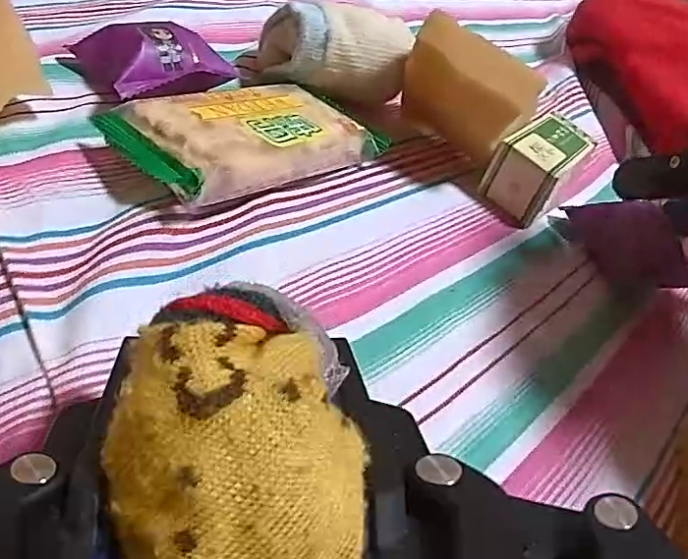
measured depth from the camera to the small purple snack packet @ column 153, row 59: 21 centimetres
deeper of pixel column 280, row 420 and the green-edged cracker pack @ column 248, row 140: the green-edged cracker pack @ column 248, row 140
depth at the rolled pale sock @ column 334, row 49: 25 centimetres
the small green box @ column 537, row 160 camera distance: 25 centimetres
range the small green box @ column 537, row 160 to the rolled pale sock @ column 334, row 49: 10 centimetres
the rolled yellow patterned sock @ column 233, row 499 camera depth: 7 centimetres
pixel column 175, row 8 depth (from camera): 30 centimetres
